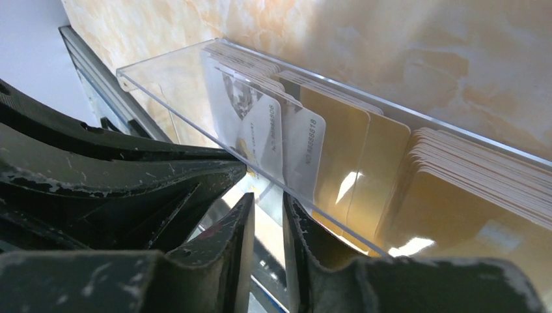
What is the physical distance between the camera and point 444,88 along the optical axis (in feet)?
0.312

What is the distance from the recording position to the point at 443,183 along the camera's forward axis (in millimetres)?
82

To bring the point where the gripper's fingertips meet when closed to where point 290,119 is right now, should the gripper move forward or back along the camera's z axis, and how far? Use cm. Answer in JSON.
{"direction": "back", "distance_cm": 2.8}

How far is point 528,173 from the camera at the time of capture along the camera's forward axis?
0.272 feet

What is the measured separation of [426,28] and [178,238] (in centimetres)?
14.3

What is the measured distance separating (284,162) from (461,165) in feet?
0.243

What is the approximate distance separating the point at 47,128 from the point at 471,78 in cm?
14.0

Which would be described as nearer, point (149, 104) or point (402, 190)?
point (402, 190)

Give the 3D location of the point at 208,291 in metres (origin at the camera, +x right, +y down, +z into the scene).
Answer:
(-0.015, 0.029, 0.061)

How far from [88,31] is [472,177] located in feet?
1.439

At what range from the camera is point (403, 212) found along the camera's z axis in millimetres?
98

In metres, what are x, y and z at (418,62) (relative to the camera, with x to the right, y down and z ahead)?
(0.049, -0.033, 0.097)

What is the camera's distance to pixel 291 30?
0.422 ft

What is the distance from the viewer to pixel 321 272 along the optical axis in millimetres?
58

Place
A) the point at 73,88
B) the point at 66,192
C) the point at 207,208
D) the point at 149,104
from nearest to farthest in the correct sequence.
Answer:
the point at 66,192
the point at 207,208
the point at 149,104
the point at 73,88

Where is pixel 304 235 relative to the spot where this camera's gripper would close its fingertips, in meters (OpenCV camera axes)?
(0.013, 0.004, -0.059)

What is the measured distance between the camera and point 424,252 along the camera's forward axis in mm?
100

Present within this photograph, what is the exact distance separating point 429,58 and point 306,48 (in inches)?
2.09

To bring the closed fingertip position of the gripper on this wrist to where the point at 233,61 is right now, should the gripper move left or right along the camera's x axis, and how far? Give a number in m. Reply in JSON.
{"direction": "left", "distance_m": 0.018}

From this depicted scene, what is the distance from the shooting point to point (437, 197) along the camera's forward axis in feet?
0.280

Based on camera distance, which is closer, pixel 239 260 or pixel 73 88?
pixel 239 260

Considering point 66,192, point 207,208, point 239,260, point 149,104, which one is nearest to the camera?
point 66,192

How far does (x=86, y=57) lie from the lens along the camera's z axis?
428 mm

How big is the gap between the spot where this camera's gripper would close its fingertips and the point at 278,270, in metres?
0.188

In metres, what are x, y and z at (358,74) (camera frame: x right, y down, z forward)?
(0.034, -0.035, 0.116)

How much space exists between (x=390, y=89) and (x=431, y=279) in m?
0.091

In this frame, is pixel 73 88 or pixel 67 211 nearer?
pixel 67 211
